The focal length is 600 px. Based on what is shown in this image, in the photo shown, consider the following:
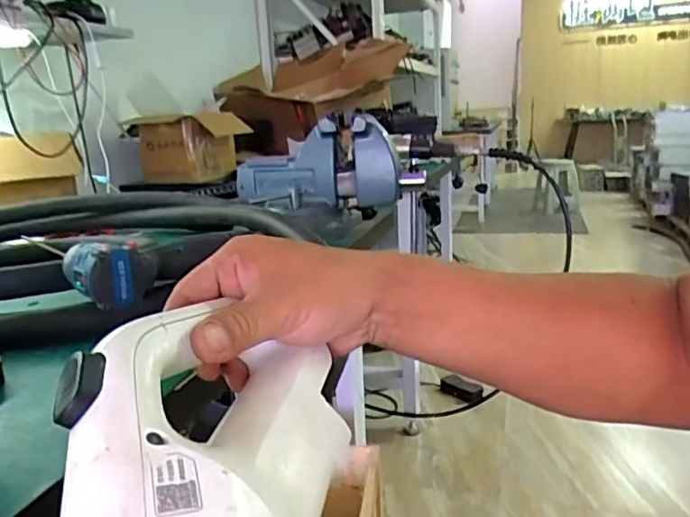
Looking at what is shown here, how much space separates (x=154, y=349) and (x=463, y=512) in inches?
56.20

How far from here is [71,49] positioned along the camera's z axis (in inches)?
50.47

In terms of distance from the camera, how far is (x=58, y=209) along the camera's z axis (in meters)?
1.01

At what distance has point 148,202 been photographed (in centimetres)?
104.4

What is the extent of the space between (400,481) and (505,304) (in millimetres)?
1405

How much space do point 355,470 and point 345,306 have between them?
0.78m

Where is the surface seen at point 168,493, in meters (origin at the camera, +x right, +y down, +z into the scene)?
(-0.058, 0.077, 0.198)

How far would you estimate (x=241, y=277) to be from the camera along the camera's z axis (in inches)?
12.86

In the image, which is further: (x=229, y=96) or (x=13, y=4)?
(x=229, y=96)

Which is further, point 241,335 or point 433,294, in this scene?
point 433,294

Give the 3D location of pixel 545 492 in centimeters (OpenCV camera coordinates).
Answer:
(54.0, 63.2, 162.0)

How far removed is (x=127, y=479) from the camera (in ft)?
0.66

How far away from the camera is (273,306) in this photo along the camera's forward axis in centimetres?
31.1

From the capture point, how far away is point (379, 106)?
2.60 m

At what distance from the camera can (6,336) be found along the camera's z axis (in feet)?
1.82

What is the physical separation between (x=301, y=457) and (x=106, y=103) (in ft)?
5.24

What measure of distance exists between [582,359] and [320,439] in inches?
6.99

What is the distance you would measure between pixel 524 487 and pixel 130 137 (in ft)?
4.81

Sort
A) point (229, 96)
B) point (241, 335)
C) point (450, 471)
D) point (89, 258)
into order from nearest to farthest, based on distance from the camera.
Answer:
point (241, 335) → point (89, 258) → point (450, 471) → point (229, 96)

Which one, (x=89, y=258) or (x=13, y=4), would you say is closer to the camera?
(x=89, y=258)

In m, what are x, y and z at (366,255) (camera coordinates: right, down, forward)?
(0.013, -0.002, 0.347)

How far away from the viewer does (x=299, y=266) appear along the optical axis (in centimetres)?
33.0

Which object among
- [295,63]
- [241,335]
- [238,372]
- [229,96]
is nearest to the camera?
[241,335]
